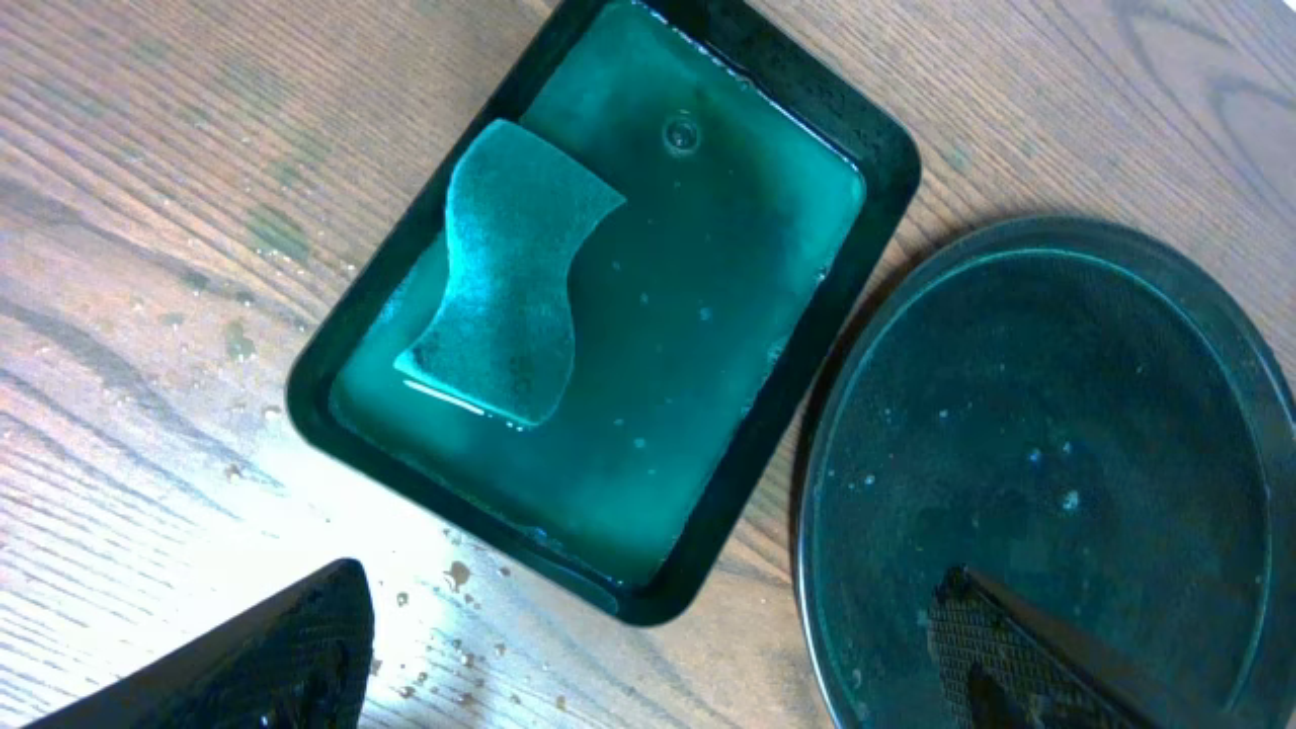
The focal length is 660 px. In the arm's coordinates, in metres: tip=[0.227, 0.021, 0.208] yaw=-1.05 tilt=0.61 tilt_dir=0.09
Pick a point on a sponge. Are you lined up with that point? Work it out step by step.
Sponge: at (529, 203)
Where the gripper would land if it went straight down: (518, 481)
Offset right in the picture ≈ -0.002 m
Offset up in the picture ≈ 0.119 m
Picture right, in the arm's axes = (cos(yaw), sin(yaw)) = (cos(-1.05), sin(-1.05)) = (0.498, -0.867)
Picture up, in the arm's axes = (-sin(yaw), cos(yaw)) = (0.867, 0.498)
Move = offset right * picture right + offset up * picture up = -0.002 * (0.498, -0.867) + 0.119 * (0.867, 0.498) = (0.102, 0.061) m
Goal = tip + move = (0.227, 0.021) + (0.102, 0.061) = (0.329, 0.082) m
Distance to move = sqrt(0.102^2 + 0.061^2) = 0.119 m
Lined up (within 0.02 m)? 0.119 >= 0.02, so no
